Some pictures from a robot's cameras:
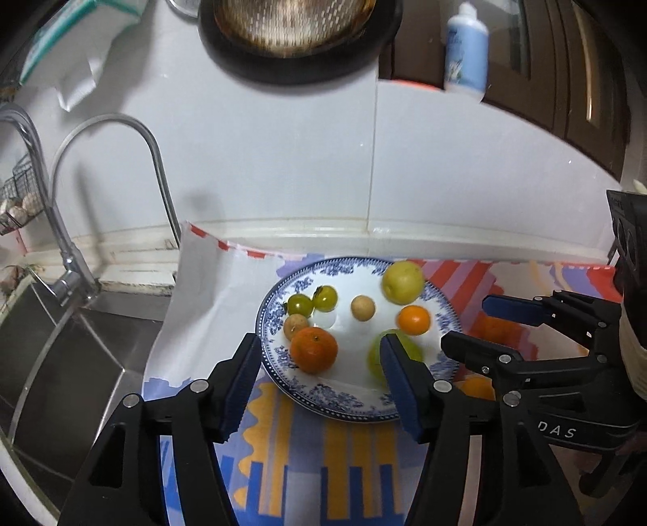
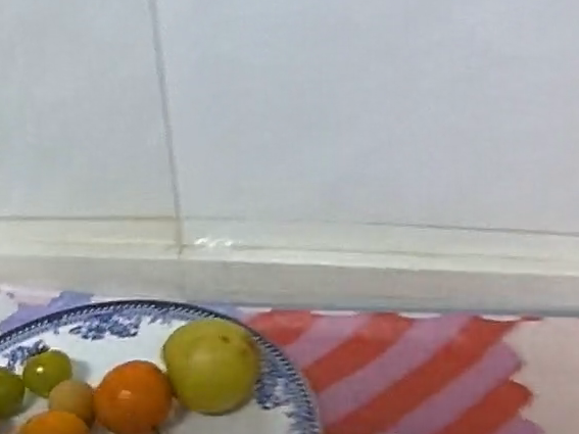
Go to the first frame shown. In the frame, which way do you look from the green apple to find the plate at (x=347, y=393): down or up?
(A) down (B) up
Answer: (A)
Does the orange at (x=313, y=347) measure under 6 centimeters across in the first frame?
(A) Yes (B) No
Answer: (A)
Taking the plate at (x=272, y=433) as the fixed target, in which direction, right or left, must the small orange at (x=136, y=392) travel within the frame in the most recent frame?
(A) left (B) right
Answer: (B)
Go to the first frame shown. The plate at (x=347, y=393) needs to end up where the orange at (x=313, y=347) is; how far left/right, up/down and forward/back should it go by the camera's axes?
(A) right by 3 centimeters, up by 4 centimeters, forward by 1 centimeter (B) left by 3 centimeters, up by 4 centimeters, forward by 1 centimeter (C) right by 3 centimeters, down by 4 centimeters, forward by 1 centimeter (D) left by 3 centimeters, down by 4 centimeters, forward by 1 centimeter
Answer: (B)
